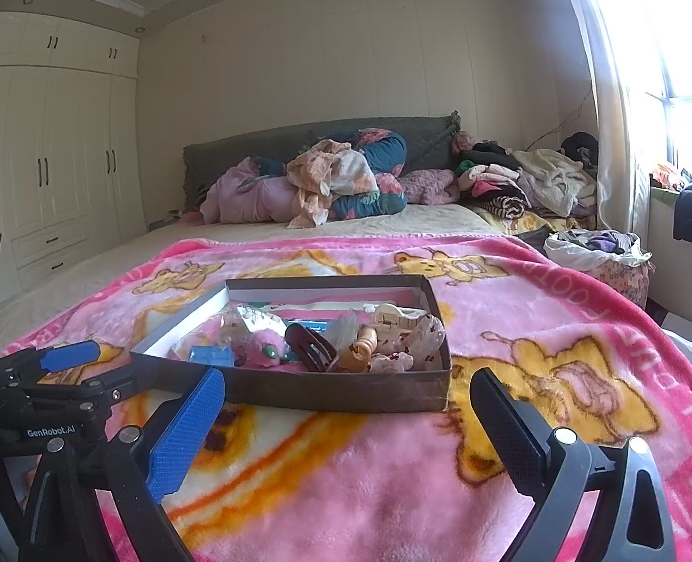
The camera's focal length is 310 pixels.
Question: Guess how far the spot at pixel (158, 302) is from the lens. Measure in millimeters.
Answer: Approximately 472 millimeters.

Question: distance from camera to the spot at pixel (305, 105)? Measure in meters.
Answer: Approximately 2.134 meters.

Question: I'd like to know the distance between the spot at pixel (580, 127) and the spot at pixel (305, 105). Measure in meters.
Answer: Approximately 2.087 meters.

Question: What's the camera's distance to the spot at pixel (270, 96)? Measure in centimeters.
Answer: Approximately 212.7 centimeters.

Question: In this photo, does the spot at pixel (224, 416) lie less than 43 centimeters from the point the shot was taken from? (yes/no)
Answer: Yes.

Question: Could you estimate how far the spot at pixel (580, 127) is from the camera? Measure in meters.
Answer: Approximately 1.439 meters.

